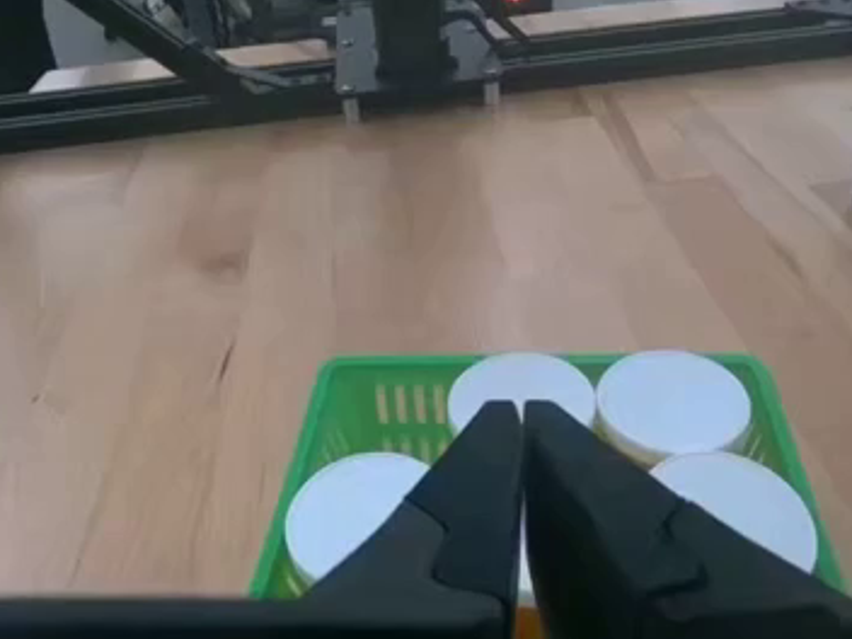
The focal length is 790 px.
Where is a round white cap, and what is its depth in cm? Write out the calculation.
Pixel: (724, 482)
Edge pixels: (679, 455), (817, 540)
Size in pixels = sqrt((817 - 679)^2 + (540 - 455)^2) = 162 px
Actual size ≈ 3.9 cm
Distance from the camera = focal length * actual size / size in pixels = 790 * 3.9 / 162 = 19.0 cm
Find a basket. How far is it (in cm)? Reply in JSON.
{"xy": [381, 393], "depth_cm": 28.0}
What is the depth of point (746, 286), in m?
0.388
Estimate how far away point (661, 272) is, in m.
0.403
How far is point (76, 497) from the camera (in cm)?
31.1
